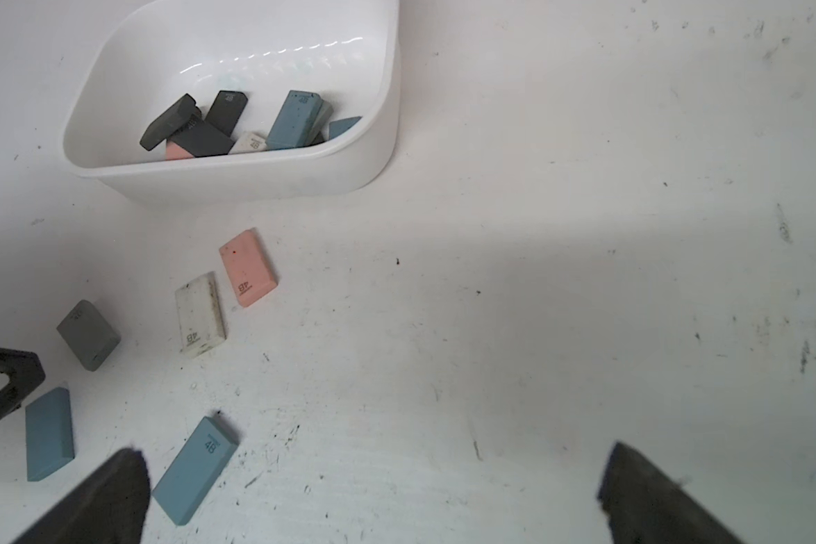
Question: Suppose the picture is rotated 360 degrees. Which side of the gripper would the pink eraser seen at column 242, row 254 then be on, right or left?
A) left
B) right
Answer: A

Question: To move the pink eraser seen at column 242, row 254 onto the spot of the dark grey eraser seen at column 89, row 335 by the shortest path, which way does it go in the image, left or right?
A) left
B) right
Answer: A

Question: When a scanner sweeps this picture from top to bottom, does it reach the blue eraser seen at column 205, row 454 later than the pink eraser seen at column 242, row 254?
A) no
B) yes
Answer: B

